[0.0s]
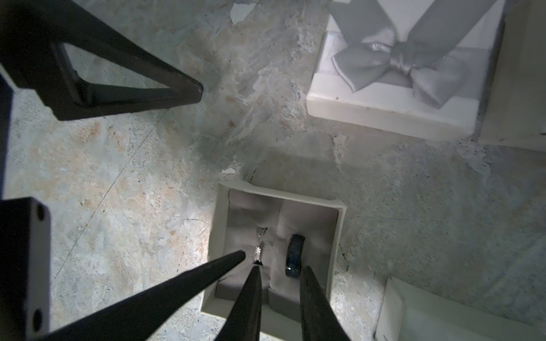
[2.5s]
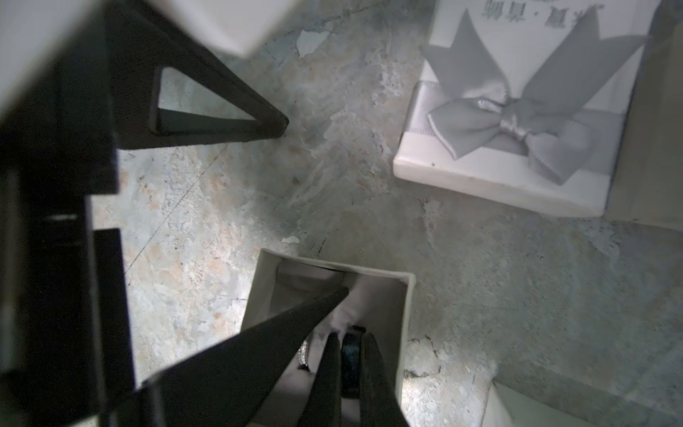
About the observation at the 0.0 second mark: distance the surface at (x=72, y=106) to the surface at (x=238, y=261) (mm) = 116
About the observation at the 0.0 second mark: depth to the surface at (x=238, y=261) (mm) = 90
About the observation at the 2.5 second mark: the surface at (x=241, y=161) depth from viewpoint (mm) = 153
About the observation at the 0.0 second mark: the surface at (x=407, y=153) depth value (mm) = 124
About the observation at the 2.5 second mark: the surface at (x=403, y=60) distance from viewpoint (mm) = 137
